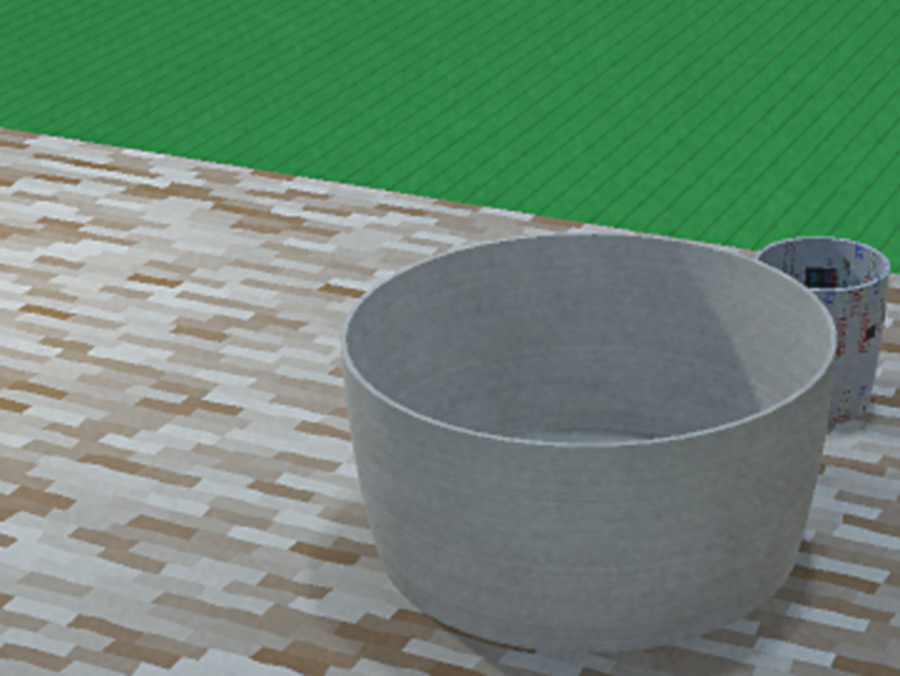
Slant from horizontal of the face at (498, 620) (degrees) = 79
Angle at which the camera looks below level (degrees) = 26
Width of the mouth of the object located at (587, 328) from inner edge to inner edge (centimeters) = 20.8
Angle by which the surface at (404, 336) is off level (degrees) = 86
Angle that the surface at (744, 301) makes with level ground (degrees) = 88
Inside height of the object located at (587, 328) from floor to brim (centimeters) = 9.9
